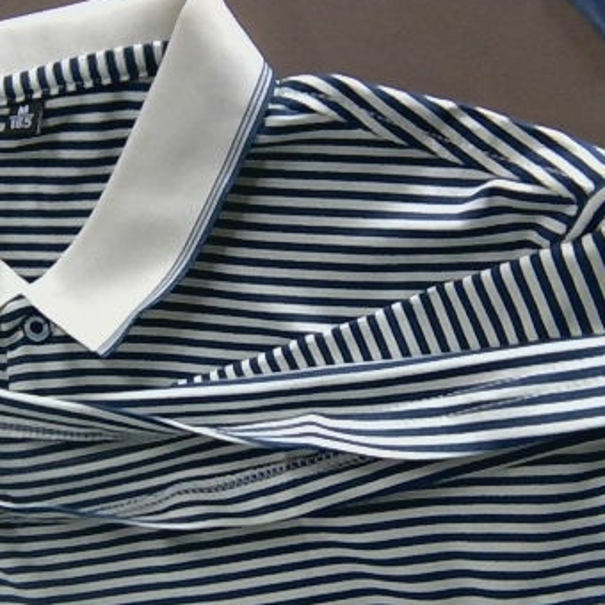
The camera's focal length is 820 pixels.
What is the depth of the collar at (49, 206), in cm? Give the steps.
Actual span: about 12.1 cm
Edges: (8, 20), (79, 340)
Apparent span = sqrt((79 - 8)^2 + (340 - 20)^2) = 328 px
Depth = focal length * actual span / apparent span = 820 * 12.1 / 328 = 30.2 cm
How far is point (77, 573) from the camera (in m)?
0.32
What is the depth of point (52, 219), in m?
0.31
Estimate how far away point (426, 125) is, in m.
0.27
